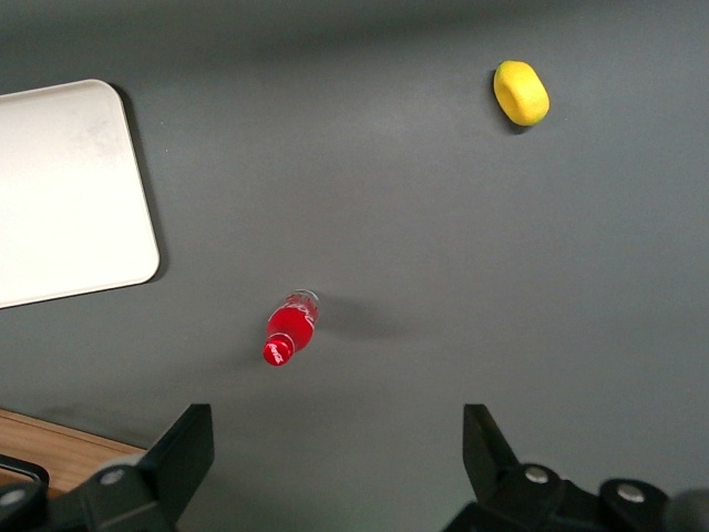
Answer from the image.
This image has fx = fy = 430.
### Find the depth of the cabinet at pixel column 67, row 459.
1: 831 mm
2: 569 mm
2

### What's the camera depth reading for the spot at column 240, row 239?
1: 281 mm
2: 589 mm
2

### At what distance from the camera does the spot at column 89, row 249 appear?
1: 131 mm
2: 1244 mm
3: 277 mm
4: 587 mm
4

